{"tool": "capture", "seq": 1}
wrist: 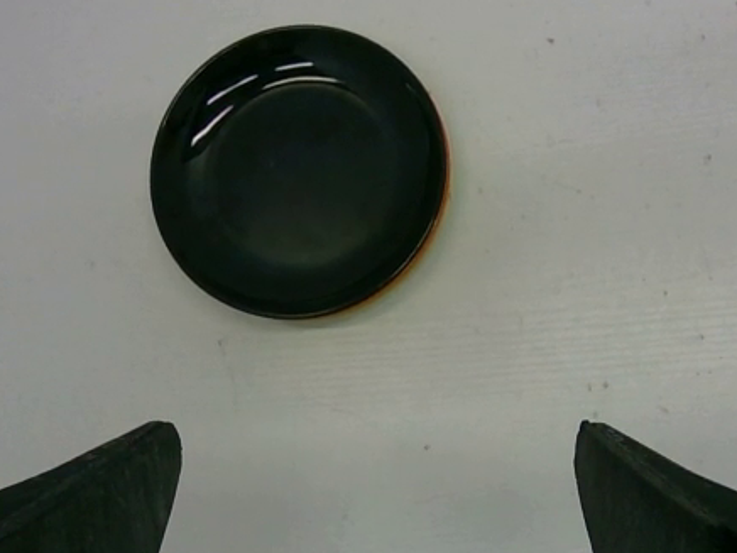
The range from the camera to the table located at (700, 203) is thirty-two centimetres.
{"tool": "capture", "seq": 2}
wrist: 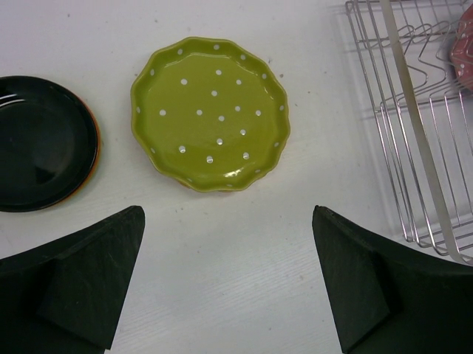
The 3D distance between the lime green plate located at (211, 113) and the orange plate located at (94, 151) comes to fourteen centimetres.
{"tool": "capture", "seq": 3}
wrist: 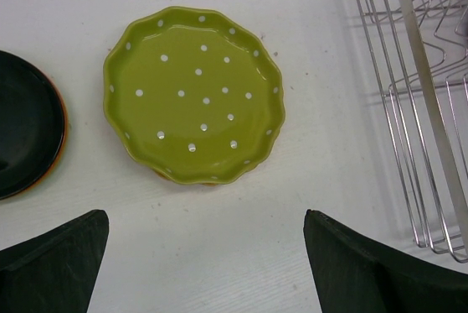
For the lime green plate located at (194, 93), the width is nineteen centimetres.
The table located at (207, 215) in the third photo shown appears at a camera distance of thirty-six centimetres.
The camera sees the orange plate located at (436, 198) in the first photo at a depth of thirty-two centimetres.
